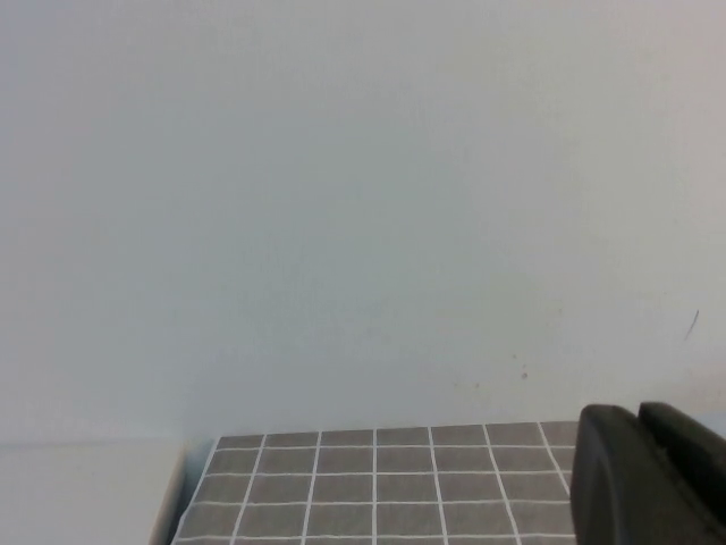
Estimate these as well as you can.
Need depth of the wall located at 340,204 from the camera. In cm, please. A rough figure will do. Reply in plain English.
54 cm.

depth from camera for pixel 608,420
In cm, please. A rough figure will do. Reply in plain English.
I'd estimate 10 cm.

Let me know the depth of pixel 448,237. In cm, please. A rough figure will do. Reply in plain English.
55 cm, roughly.

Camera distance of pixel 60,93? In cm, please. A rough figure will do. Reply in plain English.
Somewhere near 50 cm.

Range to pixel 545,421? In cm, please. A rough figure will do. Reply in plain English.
Its depth is about 62 cm.

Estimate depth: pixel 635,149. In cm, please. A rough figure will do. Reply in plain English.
53 cm, roughly.

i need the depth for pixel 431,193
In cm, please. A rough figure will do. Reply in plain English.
I'd say 54 cm.

